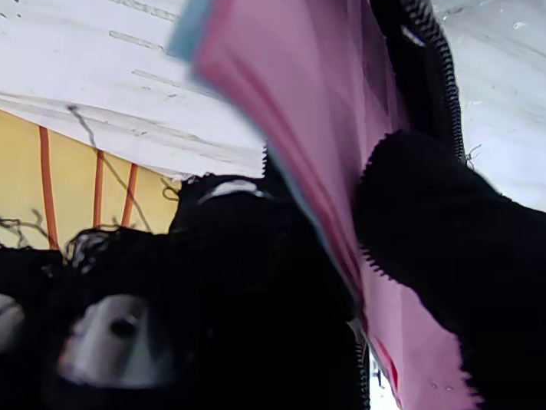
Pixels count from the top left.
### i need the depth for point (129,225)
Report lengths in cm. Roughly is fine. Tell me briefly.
Around 59 cm.

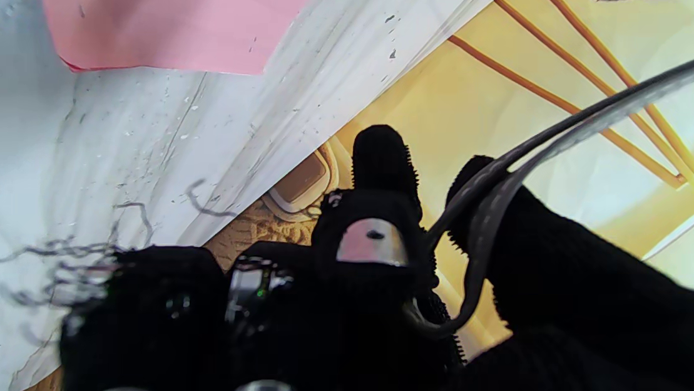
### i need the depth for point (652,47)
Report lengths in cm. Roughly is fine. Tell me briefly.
Around 47 cm.

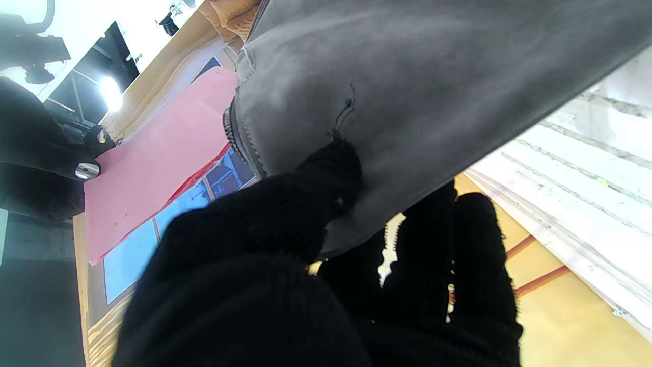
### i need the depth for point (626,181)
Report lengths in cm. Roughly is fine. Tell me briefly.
Around 19 cm.

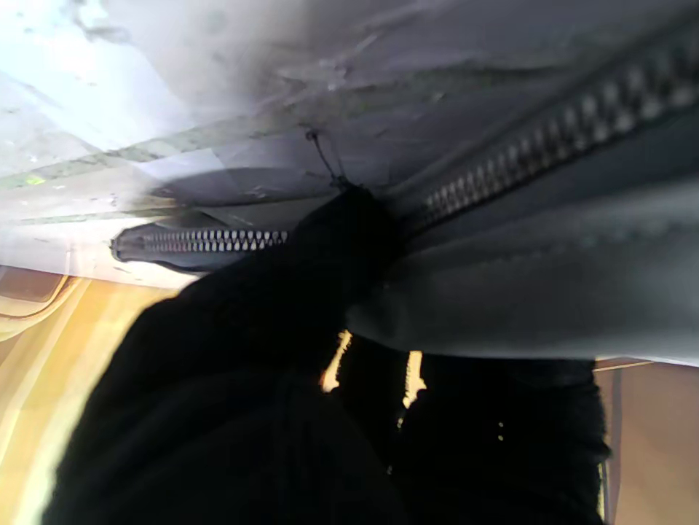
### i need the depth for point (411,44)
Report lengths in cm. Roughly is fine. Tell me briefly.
Around 7 cm.

